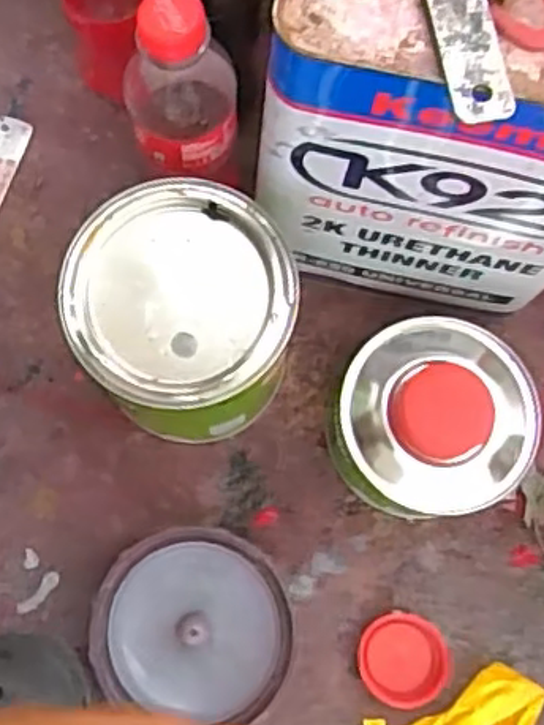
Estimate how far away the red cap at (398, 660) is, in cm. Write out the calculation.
Endpoints: (403, 611), (403, 711)
Physical size ≈ 5.4 cm
Size in pixels = 711 - 611 = 100 px
Focal length ≈ 890 px
Depth = focal length * physical size / size in pixels = 890 * 5.4 / 100 = 48.1 cm
